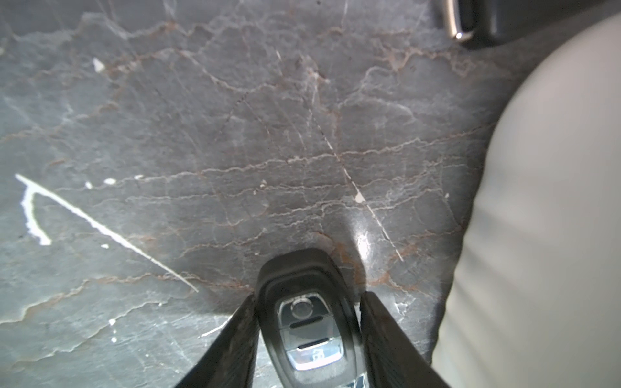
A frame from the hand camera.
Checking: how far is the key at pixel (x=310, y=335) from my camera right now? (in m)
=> The distance from the camera to the key at pixel (x=310, y=335) is 0.080 m.
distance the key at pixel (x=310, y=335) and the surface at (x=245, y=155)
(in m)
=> The distance from the key at pixel (x=310, y=335) to the surface at (x=245, y=155) is 0.066 m.
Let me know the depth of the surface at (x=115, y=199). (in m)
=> Along the camera's viewing axis, the surface at (x=115, y=199) is 0.075 m out.
